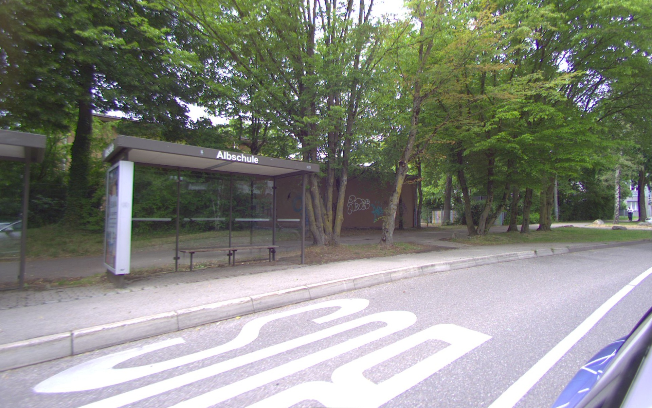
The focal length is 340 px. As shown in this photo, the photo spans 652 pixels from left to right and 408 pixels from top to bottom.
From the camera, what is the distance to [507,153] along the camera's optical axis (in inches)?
537

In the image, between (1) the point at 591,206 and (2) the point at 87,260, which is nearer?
(2) the point at 87,260

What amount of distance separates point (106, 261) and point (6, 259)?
9.11ft

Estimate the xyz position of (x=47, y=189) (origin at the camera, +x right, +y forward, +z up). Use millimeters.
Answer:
(-11976, 14715, 434)

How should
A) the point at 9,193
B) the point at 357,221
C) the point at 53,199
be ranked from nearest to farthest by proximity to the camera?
the point at 53,199, the point at 9,193, the point at 357,221

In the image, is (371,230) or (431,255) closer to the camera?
(431,255)

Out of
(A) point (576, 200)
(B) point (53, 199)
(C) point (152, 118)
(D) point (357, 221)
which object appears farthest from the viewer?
(A) point (576, 200)

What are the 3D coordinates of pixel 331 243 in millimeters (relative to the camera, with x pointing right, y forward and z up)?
(314, 10588, -1327)

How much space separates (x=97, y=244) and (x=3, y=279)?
4.10 meters

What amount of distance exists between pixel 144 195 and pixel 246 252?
4869mm

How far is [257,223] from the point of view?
15.9 meters

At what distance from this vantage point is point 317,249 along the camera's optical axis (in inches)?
393

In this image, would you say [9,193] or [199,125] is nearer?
[199,125]

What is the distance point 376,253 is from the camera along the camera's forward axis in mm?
9788

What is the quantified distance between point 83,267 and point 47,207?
25.7ft

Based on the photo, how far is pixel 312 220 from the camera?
415 inches

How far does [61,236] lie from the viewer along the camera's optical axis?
10923mm

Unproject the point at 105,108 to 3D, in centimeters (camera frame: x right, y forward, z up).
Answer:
(-661, 1030, 269)

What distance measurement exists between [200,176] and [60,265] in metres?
6.71

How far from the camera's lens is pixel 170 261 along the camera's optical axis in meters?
8.37

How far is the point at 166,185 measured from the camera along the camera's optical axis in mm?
12878

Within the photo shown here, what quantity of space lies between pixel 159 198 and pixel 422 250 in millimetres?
9389

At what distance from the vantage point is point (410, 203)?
25023mm
